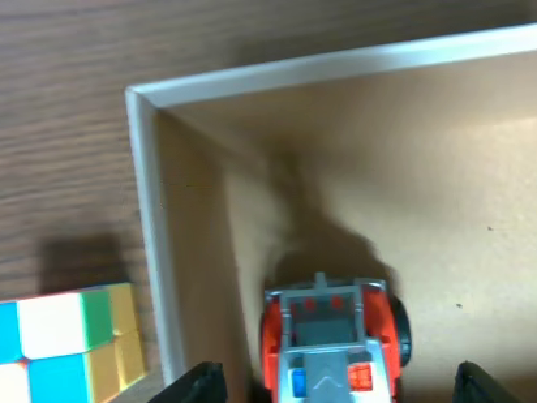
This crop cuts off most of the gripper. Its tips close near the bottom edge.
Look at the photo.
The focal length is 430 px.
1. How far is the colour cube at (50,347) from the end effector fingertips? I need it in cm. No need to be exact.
About 13 cm.
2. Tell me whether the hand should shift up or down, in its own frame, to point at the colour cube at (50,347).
Down.
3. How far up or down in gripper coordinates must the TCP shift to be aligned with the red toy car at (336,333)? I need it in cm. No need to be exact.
3 cm down.
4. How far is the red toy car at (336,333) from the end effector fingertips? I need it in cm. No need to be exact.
About 6 cm.
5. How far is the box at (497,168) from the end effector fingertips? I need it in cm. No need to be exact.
About 17 cm.
